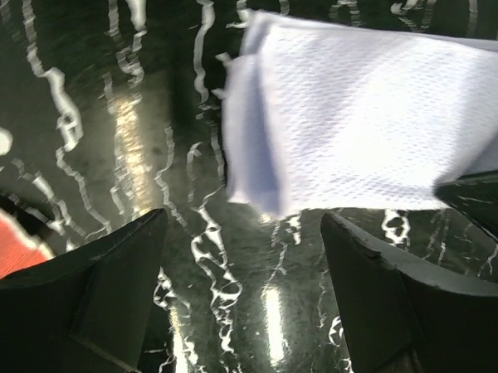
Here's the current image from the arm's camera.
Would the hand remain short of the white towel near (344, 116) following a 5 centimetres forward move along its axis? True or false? True.
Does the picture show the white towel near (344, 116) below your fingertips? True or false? False.
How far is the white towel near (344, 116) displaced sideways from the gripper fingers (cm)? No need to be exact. It comes to 7 centimetres to the right.
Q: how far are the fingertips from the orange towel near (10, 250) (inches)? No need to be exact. Looks like 7 inches.
